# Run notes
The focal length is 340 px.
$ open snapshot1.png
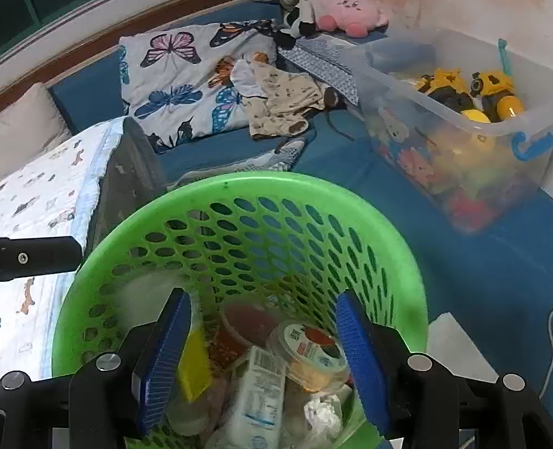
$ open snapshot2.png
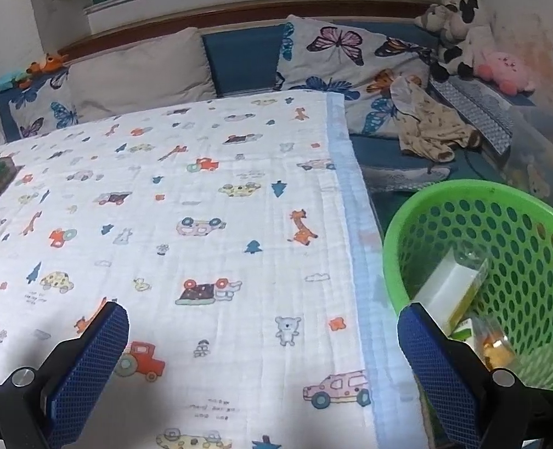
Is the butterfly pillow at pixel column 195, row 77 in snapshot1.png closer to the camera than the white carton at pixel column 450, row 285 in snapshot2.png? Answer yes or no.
no
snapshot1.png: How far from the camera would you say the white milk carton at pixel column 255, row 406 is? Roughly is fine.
approximately 262 mm
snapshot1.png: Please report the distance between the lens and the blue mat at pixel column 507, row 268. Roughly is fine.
approximately 478 mm
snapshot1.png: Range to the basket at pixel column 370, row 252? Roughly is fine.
approximately 249 mm
